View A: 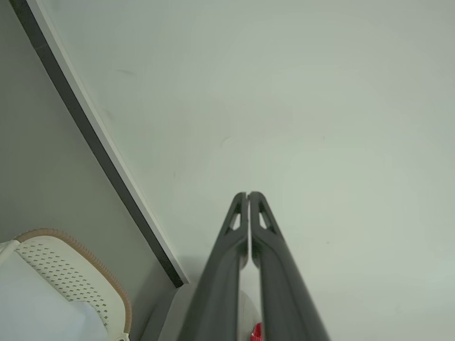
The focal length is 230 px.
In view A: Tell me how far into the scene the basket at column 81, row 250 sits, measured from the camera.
40.2cm
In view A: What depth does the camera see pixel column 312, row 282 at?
79.4cm
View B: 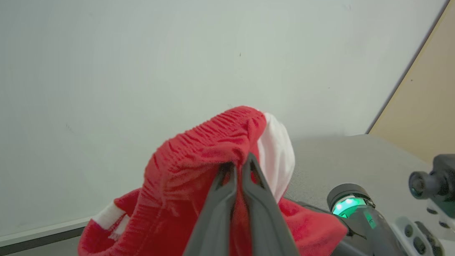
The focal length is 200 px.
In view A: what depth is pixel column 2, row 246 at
29.5cm
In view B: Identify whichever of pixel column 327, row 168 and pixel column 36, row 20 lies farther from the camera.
Pixel column 327, row 168
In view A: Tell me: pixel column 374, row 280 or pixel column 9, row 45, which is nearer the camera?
Pixel column 9, row 45
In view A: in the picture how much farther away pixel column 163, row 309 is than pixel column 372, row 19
25.3cm
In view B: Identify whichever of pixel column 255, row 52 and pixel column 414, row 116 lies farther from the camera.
Pixel column 414, row 116
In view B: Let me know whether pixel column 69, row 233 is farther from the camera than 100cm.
No
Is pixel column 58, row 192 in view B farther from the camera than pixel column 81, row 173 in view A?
No
